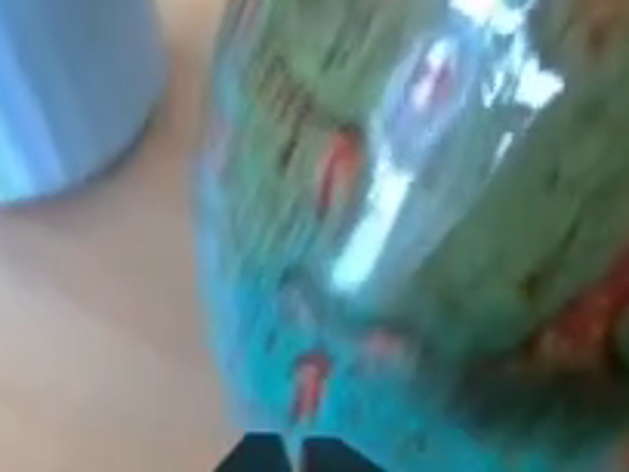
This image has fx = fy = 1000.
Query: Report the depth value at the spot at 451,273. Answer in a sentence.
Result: The camera is separated from the spot at 451,273 by 102 millimeters.
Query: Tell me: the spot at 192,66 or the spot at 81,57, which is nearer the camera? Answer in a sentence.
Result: Comparing the spot at 192,66 and the spot at 81,57, the smaller distance from the camera belongs to the spot at 81,57.
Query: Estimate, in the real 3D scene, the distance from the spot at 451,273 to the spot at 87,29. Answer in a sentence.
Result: The distance of the spot at 451,273 from the spot at 87,29 is about 140 millimeters.
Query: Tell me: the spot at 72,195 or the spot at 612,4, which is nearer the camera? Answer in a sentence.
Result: The nearer to the camera, of the spot at 72,195 and the spot at 612,4, is the spot at 612,4.
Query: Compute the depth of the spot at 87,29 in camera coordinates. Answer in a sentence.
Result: The distance from the camera to the spot at 87,29 is 218 millimeters.
